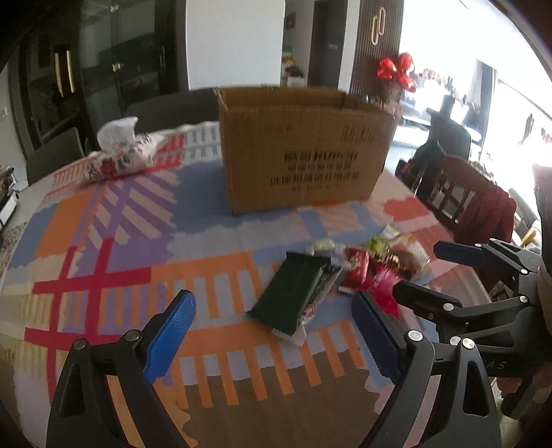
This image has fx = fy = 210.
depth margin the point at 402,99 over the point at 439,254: 181.9 cm
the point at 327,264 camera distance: 21.3 cm
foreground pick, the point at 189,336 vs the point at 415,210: The point at 189,336
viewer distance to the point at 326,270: 21.4 cm
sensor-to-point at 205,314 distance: 19.4 cm
